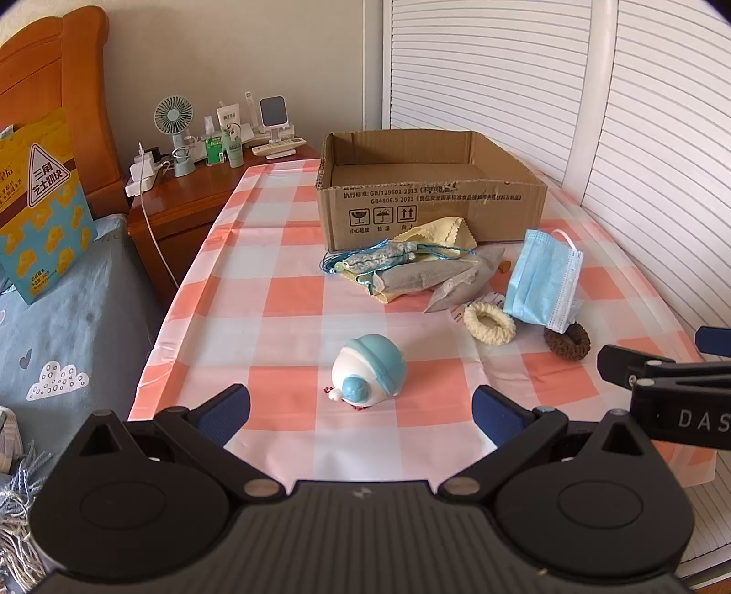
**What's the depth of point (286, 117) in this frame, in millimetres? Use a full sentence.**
The camera's distance to point (286, 117) comes out to 742 millimeters.

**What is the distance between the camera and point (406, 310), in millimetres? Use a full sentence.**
The range from the camera to point (406, 310) is 304 millimeters.

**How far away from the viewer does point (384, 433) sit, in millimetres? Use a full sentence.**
Point (384, 433) has a depth from the camera of 217 millimeters.

